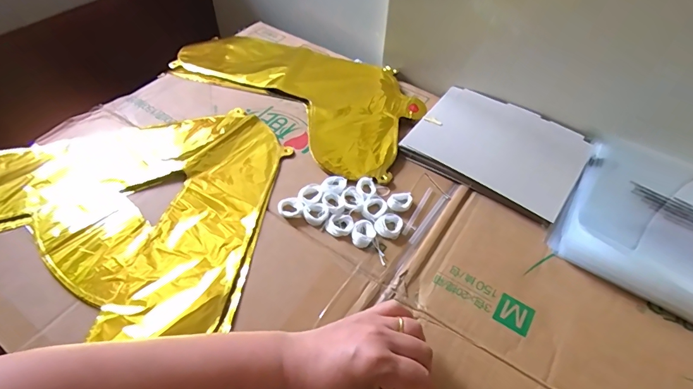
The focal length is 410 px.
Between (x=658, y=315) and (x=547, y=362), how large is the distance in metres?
0.14

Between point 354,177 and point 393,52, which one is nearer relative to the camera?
point 354,177

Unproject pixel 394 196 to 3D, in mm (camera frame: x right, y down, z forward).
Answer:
(57, 2, 481)

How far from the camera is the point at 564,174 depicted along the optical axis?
0.51 m

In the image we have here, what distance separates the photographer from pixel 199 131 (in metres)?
0.54

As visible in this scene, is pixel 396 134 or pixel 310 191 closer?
pixel 310 191

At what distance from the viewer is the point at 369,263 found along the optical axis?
1.402 ft

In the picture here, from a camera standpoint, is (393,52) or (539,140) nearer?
(539,140)

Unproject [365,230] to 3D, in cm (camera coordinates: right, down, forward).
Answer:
(2.1, 4.0, 44.7)

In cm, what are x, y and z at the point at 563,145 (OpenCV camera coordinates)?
(29.0, -6.6, 54.3)

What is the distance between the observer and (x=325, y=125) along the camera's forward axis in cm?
56.7

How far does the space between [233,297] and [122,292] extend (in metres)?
0.11

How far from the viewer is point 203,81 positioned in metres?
0.64

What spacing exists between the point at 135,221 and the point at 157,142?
12.0 centimetres

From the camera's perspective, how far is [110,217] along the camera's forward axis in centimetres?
44.9

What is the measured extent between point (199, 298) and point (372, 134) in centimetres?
29.8

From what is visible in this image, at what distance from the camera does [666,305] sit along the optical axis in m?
0.40

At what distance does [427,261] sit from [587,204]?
0.20m

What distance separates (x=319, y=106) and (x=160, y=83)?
265 mm

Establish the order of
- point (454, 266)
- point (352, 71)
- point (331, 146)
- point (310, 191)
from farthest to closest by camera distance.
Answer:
1. point (352, 71)
2. point (331, 146)
3. point (310, 191)
4. point (454, 266)

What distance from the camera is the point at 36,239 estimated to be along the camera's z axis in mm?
421

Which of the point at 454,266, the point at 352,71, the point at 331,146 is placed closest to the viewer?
the point at 454,266

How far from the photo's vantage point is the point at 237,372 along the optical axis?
298 millimetres
